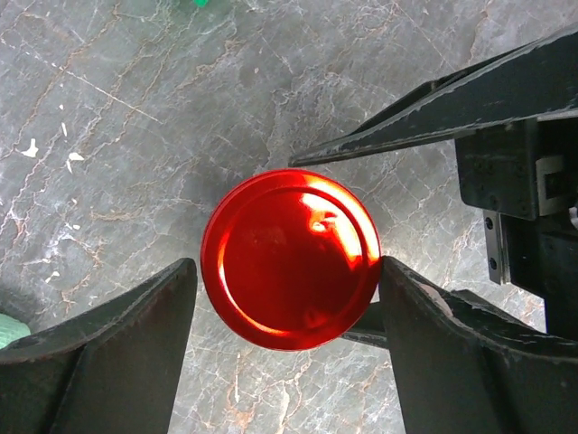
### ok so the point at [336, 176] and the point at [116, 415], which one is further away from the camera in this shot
the point at [336, 176]

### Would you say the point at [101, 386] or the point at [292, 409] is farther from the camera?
the point at [292, 409]

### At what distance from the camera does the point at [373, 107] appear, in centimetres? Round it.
approx. 26 centimetres

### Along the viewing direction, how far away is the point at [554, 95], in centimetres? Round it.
approx. 10 centimetres

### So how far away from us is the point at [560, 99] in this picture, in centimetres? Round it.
approx. 10 centimetres

